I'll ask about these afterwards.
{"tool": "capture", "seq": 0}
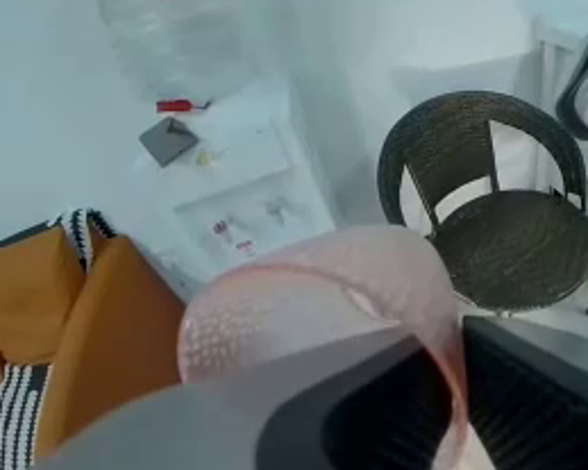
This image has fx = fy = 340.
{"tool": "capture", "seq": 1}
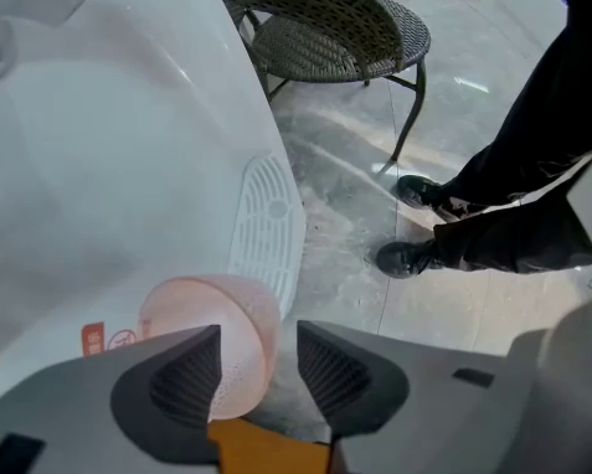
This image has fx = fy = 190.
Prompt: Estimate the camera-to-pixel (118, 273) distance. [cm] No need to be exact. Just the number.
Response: 6

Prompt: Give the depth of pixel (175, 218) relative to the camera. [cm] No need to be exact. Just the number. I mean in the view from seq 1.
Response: 10

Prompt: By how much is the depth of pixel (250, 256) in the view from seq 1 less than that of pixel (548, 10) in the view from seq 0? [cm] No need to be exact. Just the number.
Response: 48

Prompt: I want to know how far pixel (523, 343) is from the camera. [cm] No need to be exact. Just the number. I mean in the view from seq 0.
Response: 8

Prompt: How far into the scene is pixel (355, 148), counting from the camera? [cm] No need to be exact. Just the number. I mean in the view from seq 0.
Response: 98

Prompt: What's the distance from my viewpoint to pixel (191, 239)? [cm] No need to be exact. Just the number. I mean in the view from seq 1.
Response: 12

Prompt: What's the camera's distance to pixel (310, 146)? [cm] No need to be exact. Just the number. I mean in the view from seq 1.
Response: 68

